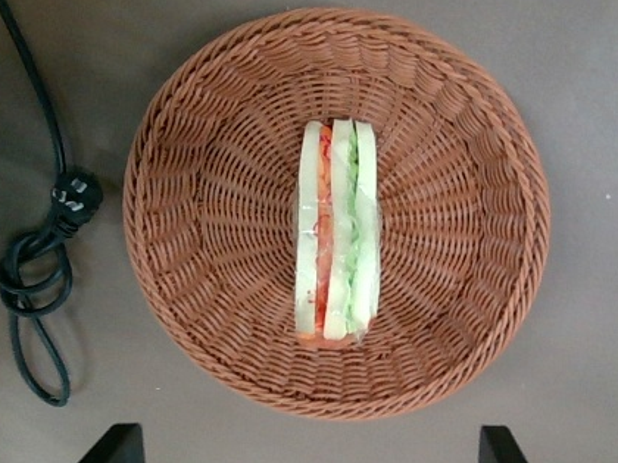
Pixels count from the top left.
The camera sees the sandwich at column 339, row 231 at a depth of 0.355 metres.
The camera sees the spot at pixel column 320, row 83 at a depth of 0.404 metres.
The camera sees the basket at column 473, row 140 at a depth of 0.386 metres.
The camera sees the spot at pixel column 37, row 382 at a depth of 0.544 metres.
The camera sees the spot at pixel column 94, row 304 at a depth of 0.508 metres.
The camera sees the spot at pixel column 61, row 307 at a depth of 0.515 metres.
